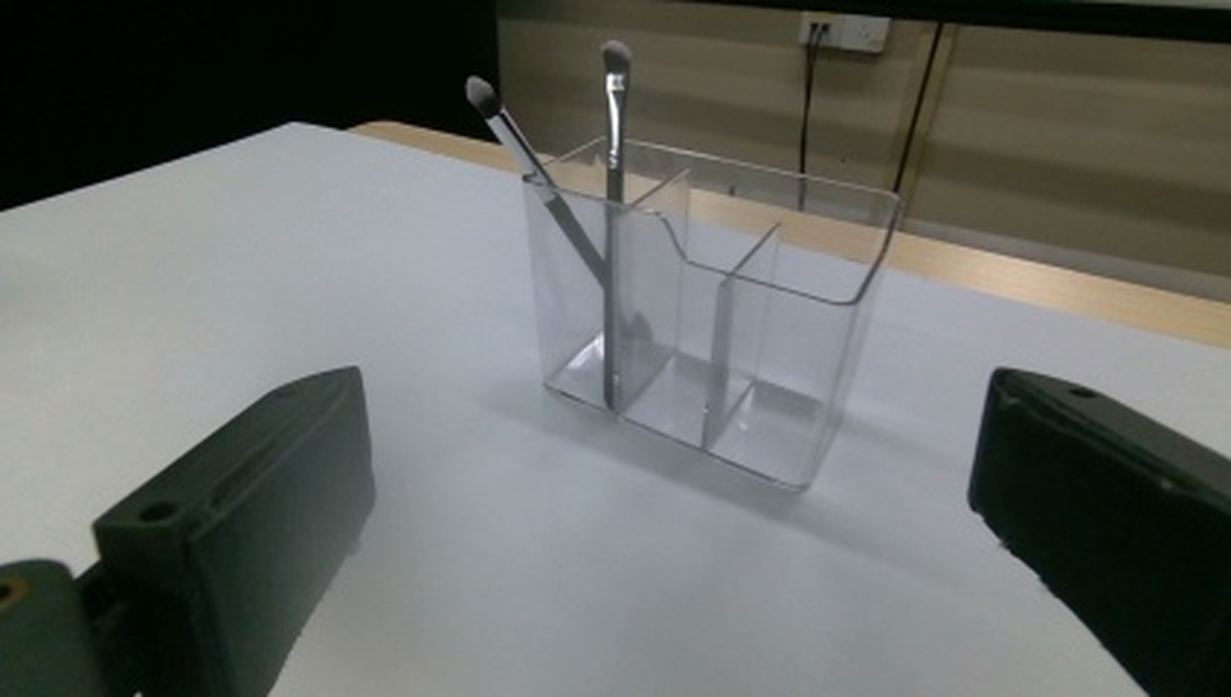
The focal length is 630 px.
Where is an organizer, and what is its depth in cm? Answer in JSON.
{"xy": [706, 280], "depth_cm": 21.1}
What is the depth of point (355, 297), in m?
0.356
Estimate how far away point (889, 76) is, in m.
1.302
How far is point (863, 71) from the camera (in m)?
1.317
